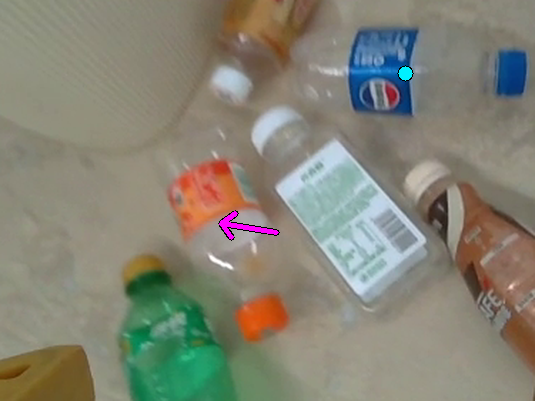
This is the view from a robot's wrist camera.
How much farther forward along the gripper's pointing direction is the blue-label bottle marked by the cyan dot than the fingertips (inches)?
The blue-label bottle marked by the cyan dot lies ahead of the gripper tips, along the gripper axis, by 11.2 in.
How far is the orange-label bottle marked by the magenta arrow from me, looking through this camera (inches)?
The orange-label bottle marked by the magenta arrow sits 14.1 in from the camera.
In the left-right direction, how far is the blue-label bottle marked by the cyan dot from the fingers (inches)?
Compared with the fingertips, the blue-label bottle marked by the cyan dot sits off to the side by 2.3 in right.
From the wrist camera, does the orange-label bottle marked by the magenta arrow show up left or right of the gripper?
Compared with the jaws, the orange-label bottle marked by the magenta arrow is off to the left.
